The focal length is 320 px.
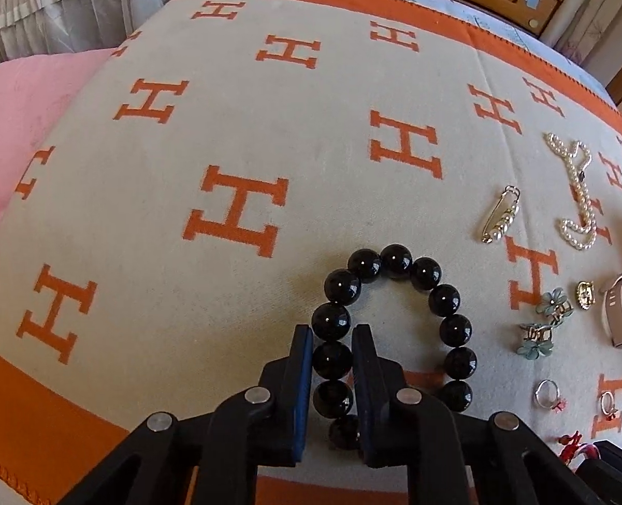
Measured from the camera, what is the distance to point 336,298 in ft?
0.431

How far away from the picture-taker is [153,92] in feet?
0.610

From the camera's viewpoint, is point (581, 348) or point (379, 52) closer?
point (581, 348)

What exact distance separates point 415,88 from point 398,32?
0.310 ft

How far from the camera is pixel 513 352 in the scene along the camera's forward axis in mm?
137

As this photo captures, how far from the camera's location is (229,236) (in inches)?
5.87

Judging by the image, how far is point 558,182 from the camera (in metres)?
0.191

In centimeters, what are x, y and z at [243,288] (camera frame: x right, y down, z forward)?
(-3.0, 1.6, 14.0)

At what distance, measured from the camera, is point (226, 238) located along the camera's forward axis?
0.149m

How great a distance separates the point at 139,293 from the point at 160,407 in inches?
2.10

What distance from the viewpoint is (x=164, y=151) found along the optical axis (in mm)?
166

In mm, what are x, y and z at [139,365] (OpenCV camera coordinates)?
(-78, 50, 122)

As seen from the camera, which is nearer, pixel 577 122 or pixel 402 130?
pixel 402 130

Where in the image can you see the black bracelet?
[395, 318]

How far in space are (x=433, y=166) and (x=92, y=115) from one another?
238 millimetres

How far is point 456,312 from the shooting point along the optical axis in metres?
0.144

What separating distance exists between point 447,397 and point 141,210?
0.568 ft

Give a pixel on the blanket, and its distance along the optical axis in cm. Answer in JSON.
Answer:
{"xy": [224, 122], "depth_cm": 17.7}

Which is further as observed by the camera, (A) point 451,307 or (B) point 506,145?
(B) point 506,145
